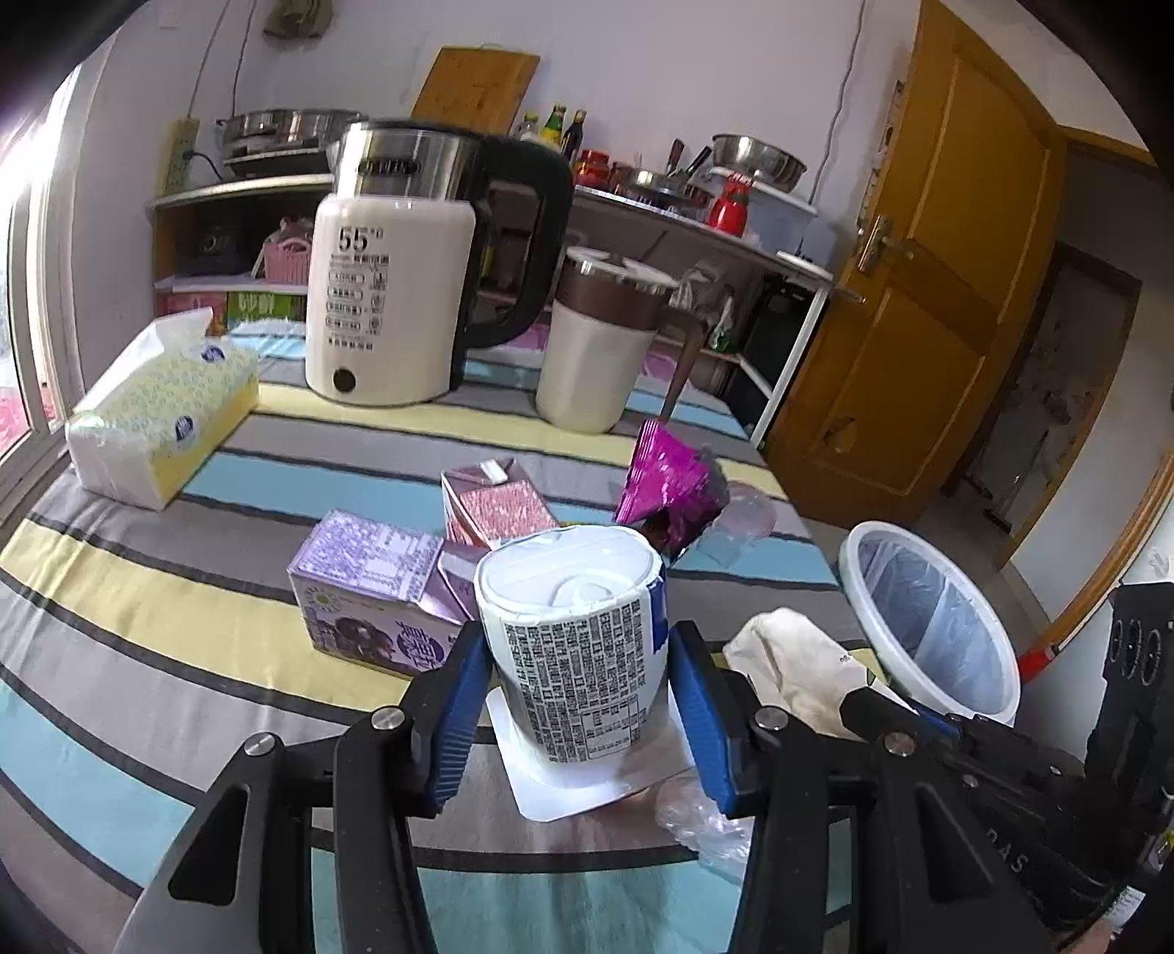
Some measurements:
[request] Turn this picture upside down. Is the upturned white yoghurt cup then on the right or left of the cream kettle?
[reply] Left
[request] To help a person at the camera spot the cream kettle, should I tell them it's right or left of the upturned white yoghurt cup?
[reply] Left
[request] Should someone behind the camera, looking the same way, grab the purple carton at x=375, y=596 with their right or left hand to avoid reaching across their body?
[reply] Left
